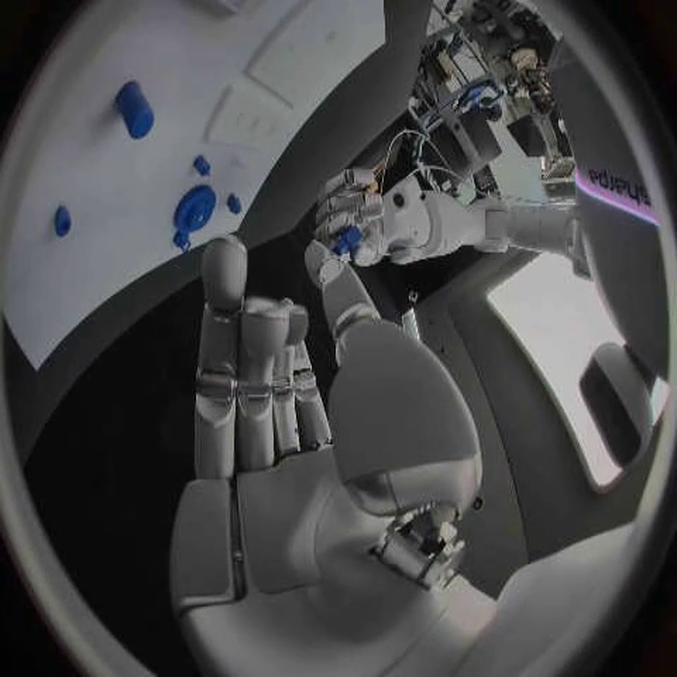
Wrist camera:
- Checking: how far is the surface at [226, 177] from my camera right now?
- 19.7 centimeters
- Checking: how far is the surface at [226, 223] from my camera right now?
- 28.9 centimeters
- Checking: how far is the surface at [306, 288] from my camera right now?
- 119.8 centimeters
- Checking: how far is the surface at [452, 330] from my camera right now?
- 203.1 centimeters
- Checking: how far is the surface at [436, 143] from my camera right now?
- 87.3 centimeters
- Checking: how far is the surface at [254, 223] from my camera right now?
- 41.1 centimeters
